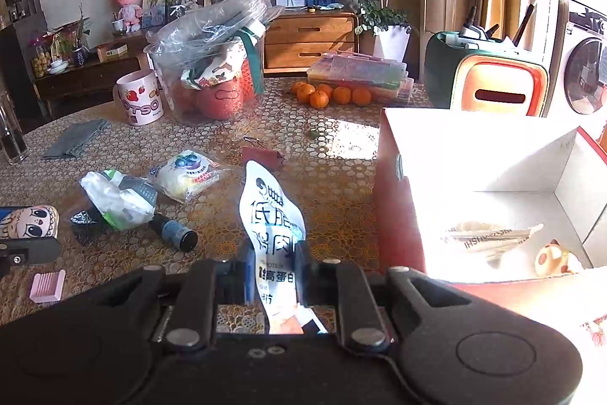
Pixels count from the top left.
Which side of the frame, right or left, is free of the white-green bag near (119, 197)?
Right.
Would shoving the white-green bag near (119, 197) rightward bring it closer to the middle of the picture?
Yes.
